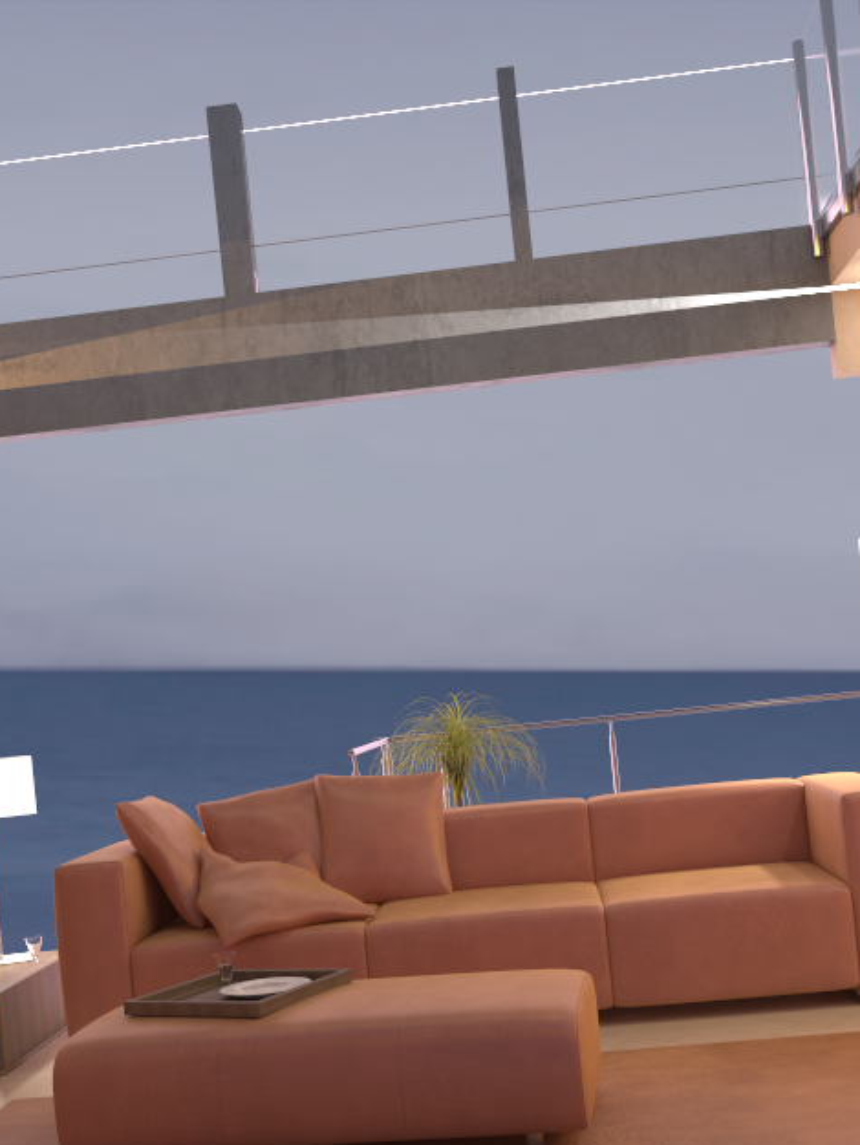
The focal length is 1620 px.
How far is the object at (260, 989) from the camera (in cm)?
422.6
